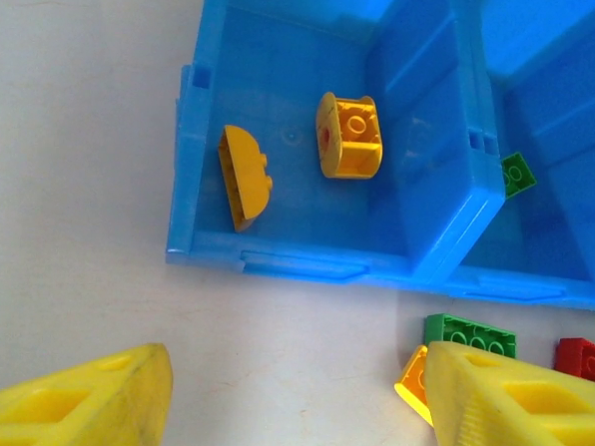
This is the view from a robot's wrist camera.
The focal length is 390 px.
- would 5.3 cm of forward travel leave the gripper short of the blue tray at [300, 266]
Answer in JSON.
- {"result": true}
